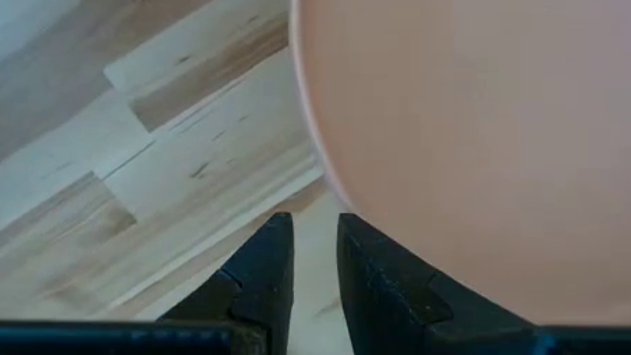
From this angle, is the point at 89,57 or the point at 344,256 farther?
the point at 89,57

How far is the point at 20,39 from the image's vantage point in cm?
21.4

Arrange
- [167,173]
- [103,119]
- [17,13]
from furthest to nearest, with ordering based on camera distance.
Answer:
[167,173] → [103,119] → [17,13]

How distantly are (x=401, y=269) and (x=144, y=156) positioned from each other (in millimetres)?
218

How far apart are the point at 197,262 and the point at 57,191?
0.327 ft

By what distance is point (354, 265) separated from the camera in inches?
3.56

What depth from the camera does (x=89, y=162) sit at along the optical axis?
0.251 meters

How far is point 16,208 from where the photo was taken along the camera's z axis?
24.8 centimetres

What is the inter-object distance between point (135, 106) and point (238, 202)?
9.0 centimetres

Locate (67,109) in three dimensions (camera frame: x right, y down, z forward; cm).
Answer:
(-13.7, -3.7, 23.6)

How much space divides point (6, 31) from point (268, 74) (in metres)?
0.139

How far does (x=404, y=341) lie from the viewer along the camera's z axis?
69 mm

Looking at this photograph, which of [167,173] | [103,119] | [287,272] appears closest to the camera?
[287,272]

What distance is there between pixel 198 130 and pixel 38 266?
131 mm

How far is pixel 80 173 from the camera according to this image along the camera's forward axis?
0.827 ft

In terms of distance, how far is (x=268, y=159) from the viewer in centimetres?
28.9

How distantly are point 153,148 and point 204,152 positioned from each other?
30 millimetres

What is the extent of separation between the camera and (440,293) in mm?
70

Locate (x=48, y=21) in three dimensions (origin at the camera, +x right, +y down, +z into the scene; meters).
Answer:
(-0.137, -0.080, 0.215)

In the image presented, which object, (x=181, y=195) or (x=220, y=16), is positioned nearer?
(x=220, y=16)

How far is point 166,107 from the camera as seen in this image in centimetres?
25.4

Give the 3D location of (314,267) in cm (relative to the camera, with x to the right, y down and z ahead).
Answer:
(-0.2, 6.7, 33.8)

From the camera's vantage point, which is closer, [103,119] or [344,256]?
[344,256]
